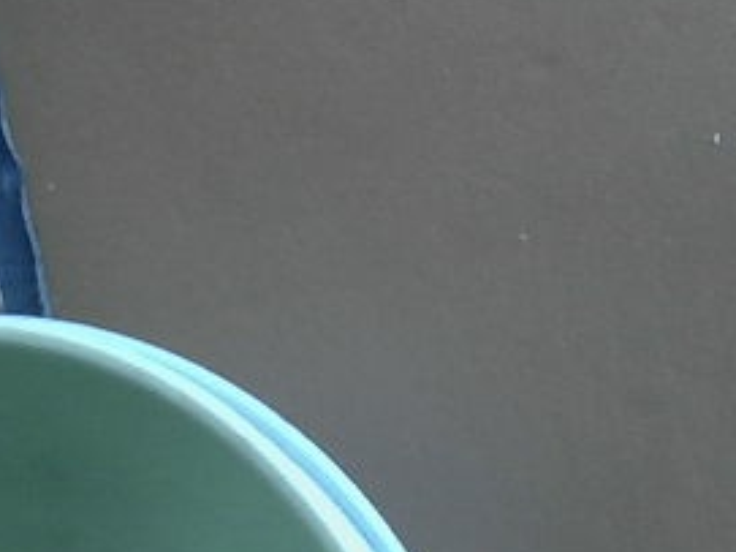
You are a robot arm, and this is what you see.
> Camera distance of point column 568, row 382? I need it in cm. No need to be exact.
21 cm
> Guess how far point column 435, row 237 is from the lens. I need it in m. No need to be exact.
0.22 m
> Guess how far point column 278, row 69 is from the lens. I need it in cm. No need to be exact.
22 cm
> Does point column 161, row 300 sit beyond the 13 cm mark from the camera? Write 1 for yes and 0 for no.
1
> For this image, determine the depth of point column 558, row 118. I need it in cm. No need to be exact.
22 cm
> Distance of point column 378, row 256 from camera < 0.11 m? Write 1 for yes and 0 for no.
0
